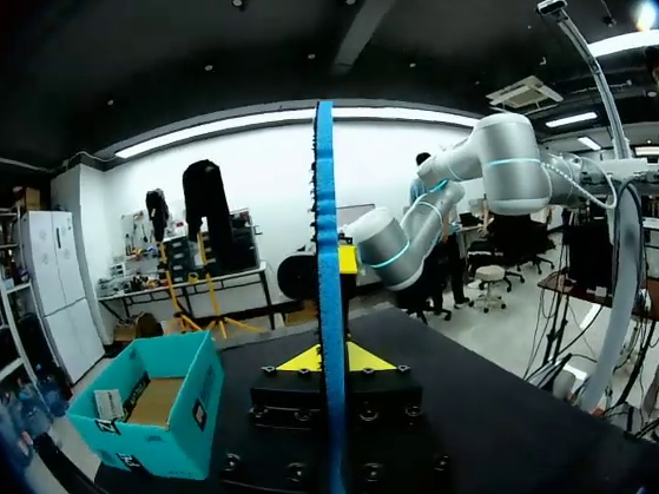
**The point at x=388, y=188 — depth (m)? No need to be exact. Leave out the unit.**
3.42

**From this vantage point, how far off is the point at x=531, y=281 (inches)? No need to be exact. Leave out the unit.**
101

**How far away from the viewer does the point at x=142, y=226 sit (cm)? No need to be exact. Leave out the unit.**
266

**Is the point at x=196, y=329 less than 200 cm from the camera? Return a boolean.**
false

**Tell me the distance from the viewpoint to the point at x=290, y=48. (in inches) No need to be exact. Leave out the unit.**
90

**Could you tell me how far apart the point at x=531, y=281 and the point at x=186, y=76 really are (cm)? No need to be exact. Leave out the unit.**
525

